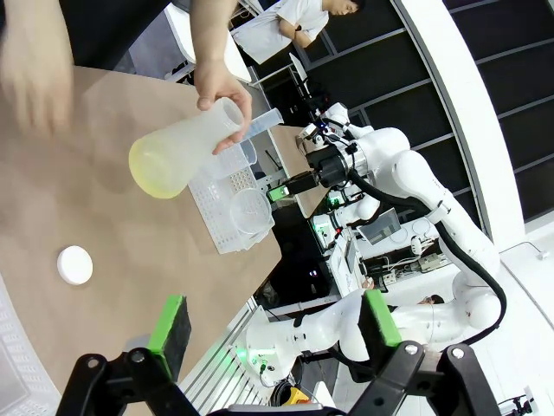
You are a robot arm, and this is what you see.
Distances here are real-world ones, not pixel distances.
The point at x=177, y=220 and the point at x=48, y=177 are 11 inches apart.
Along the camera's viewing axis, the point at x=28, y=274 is 12 inches out.
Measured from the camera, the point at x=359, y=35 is 157 inches away.
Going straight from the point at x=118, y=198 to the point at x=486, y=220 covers 195 inches.
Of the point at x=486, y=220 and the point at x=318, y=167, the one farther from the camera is the point at x=486, y=220.
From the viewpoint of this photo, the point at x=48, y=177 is 14 inches away.
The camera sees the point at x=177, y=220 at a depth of 24 inches.
